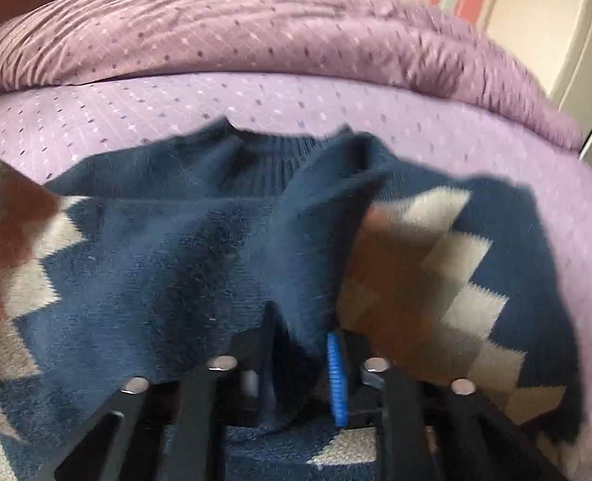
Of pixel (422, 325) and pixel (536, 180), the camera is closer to pixel (422, 325).
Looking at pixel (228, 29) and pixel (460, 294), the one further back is pixel (228, 29).
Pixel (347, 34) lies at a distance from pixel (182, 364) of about 47 cm.
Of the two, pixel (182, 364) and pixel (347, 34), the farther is pixel (347, 34).
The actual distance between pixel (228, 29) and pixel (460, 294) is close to 44 cm.
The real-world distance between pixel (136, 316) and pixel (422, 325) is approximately 15 cm.
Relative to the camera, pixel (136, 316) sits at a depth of 11 cm.
